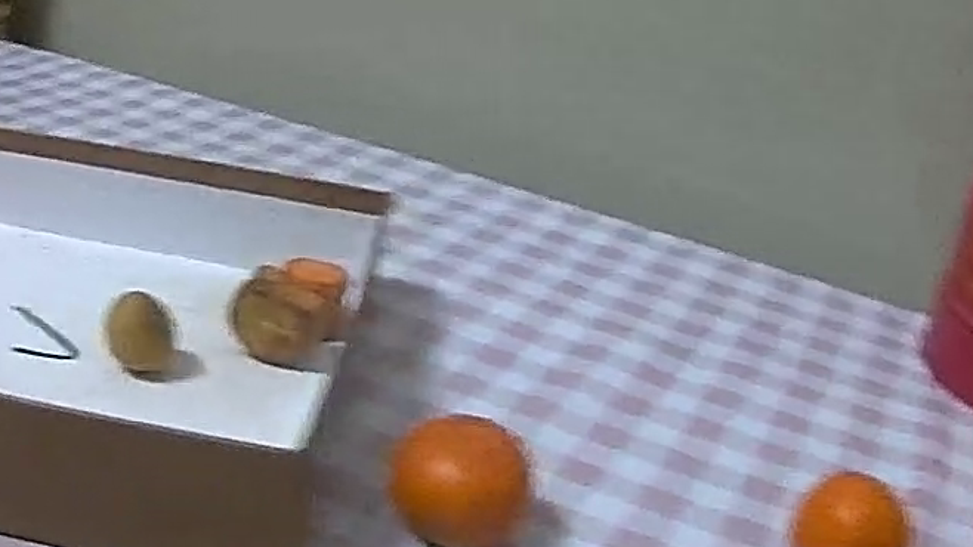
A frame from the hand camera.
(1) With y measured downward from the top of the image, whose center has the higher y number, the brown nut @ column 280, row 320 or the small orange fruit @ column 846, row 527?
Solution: the small orange fruit
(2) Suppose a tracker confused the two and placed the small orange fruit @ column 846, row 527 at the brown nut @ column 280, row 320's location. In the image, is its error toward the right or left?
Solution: left
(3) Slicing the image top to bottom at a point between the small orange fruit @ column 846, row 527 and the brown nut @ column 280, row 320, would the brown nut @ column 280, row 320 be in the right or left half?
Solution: left
